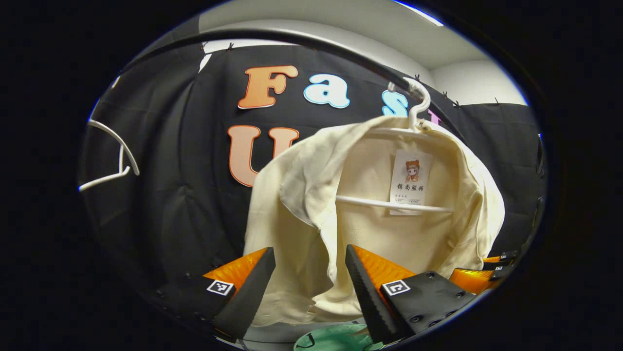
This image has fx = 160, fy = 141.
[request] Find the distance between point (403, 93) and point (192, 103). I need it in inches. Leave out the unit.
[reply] 49.3
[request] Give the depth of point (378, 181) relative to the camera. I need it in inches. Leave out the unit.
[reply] 6.7
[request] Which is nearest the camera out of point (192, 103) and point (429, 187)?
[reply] point (429, 187)
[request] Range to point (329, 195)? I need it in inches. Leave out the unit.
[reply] 5.6
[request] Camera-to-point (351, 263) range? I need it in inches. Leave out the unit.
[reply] 4.6
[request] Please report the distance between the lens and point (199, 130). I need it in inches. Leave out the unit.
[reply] 23.7
